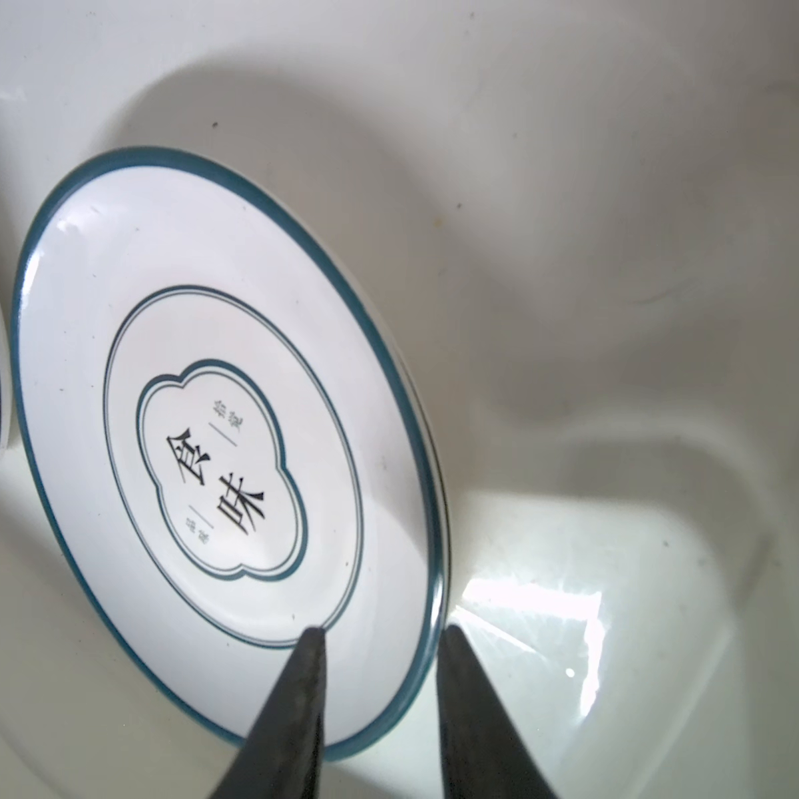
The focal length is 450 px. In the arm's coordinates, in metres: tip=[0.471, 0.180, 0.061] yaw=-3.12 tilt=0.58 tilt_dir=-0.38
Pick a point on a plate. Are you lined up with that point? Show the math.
Plate: at (231, 447)
Spot straight below the gripper: (418, 593)
Offset right in the image ≈ -0.068 m
Offset up in the image ≈ 0.021 m
Image right, in the arm's axes = (cos(yaw), sin(yaw)) = (cos(-3.12), sin(-3.12)) = (-1.000, -0.022)
Image up, in the arm's axes = (-sin(yaw), cos(yaw)) = (0.022, -1.000)
Move = offset right × image right + offset up × image up = -0.068 × (-1.000, -0.022) + 0.021 × (0.022, -1.000) = (0.068, -0.020) m
New position = tip + move = (0.471, 0.180) + (0.068, -0.020) = (0.539, 0.160) m
Distance to move = √(0.068² + (-0.020)²) = 0.071 m
Lined up (within 0.02 m)? 0.071 ≥ 0.02, so no
